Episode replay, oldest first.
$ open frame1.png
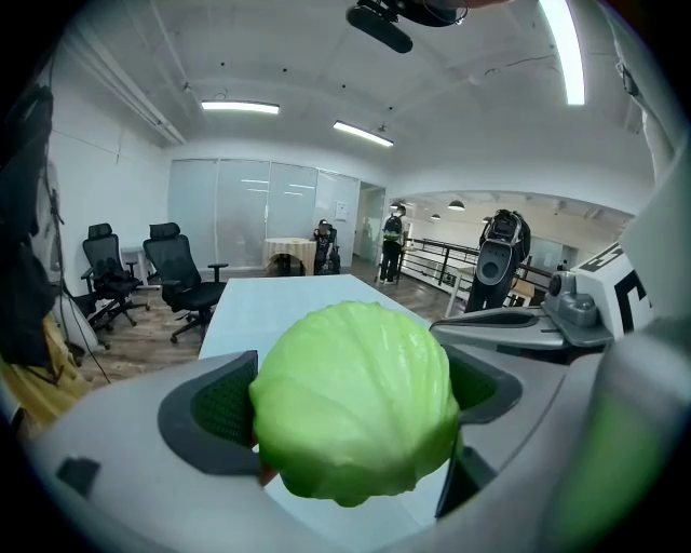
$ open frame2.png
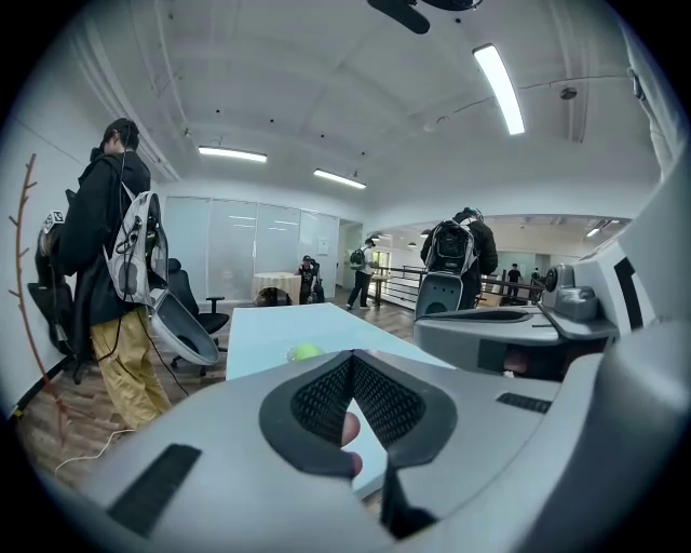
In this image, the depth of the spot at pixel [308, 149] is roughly 2.92 m.
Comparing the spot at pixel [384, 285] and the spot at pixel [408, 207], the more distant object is the spot at pixel [384, 285].
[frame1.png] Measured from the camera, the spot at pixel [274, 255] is 2.59 m away.
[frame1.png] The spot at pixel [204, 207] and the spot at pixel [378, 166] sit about 4.18 m from each other.
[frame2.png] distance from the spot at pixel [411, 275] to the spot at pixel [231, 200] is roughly 4.72 m
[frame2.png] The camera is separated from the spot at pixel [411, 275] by 4.19 m.
